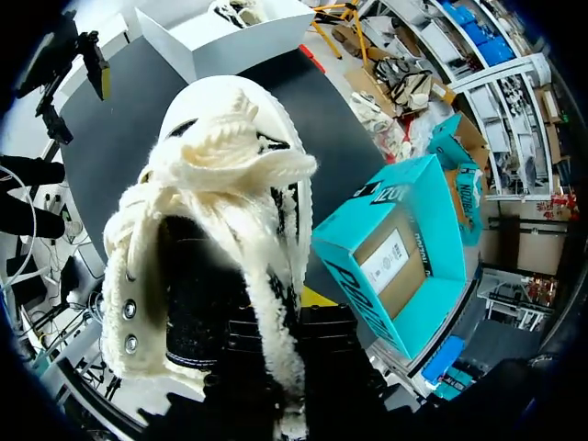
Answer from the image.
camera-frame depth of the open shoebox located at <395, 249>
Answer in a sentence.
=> From where the picture was taken, the open shoebox located at <395, 249> is about 0.468m away.
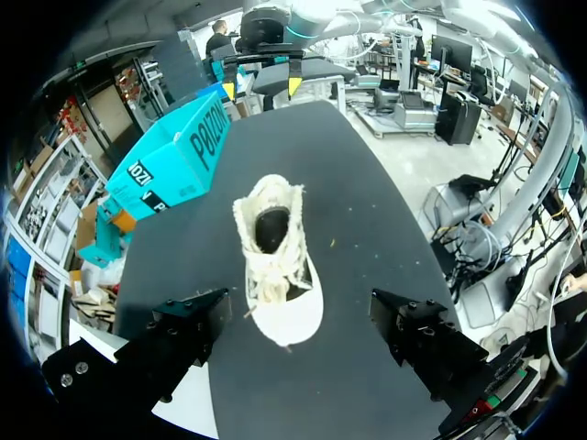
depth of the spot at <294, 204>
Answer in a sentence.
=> From where the picture was taken, the spot at <294, 204> is about 0.218m away.
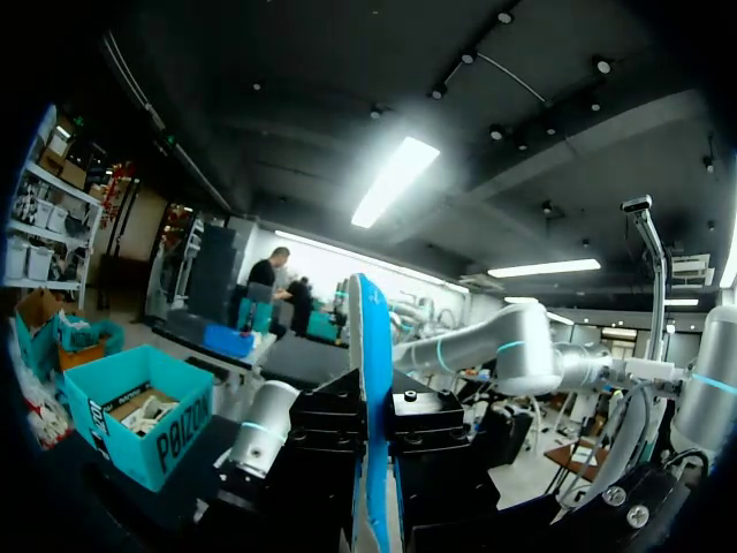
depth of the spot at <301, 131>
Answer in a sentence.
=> From where the picture was taken, the spot at <301, 131> is about 2.517m away.
